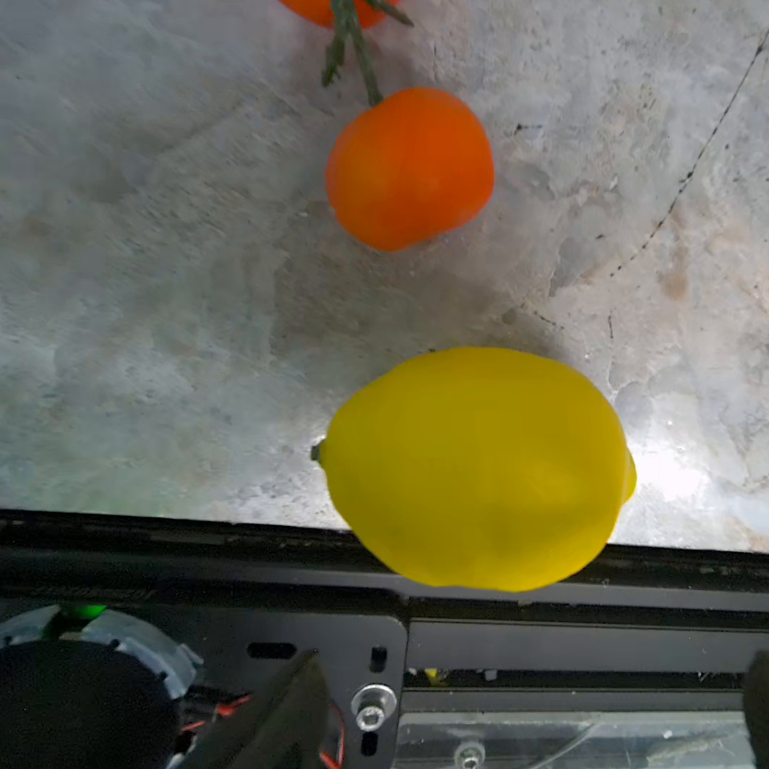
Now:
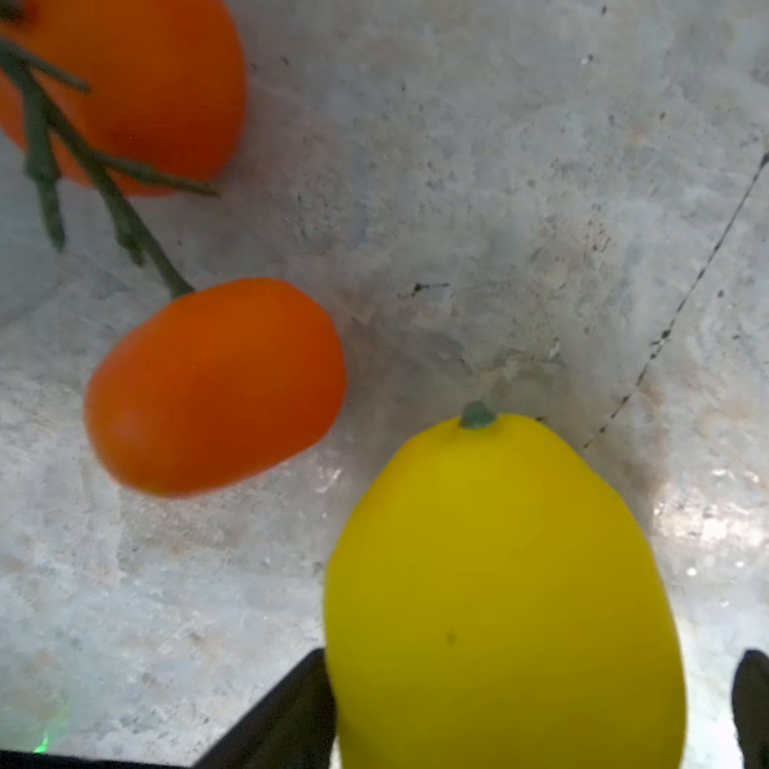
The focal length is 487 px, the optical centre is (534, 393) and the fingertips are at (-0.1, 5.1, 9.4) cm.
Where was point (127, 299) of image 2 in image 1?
[293, 121]
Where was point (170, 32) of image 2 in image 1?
out of view
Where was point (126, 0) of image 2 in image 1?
out of view
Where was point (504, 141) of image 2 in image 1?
[587, 18]
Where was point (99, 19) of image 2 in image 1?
out of view
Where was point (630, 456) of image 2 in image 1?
[662, 267]
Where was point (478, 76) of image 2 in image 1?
out of view
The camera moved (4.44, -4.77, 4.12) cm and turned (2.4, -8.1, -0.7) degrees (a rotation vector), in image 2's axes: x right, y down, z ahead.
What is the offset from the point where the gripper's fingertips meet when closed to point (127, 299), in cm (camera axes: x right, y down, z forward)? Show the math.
Match in image 1: (293, 121)
Lens distortion: small
Corrected for the turn = (293, 121) rotated by (-2.4, 8.1, 0.7) degrees = (381, 159)
Parallax in x = 381 − 127 = 254 px
Pixels from centre = 381 − 534 = -153 px
Depth = (focal length × move right − pixels from centre × move ahead) ÷ parallax = (487 × 4.44 − (-153) × 4.12) ÷ 254 = (2162.28 − (-630.36)) ÷ 254 = 2792.64 ÷ 254 = 11.0 cm
Right of the camera = (x − centre x) × depth ÷ focal length = (127 − 534) × 11.0 ÷ 487 = -9.2 cm
Down from the camera = (y − centre y) × depth ÷ focal length = (299 − 393) × 11.0 ÷ 487 = -2.1 cm
From the fingertips = (right, down, depth) − fingertips = (-9.2, -2.1, 11.0) − (-0.1, 5.1, 9.4) = (-9.1, -7.2, 1.6) cm
Between the fingers? no
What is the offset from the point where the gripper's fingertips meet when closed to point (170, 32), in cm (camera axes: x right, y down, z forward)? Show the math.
Match in image 1: out of view, so can't triangulate
Depth ≈ 7.9 cm
Right of the camera ≈ -5.9 cm
Down from the camera ≈ -5.5 cm
From the fingertips = (right, down, depth) − fingertips = (-5.9, -5.5, 7.9) − (-0.1, 5.1, 9.4) = (-5.8, -10.6, -1.5) cm
Between the fingers? no
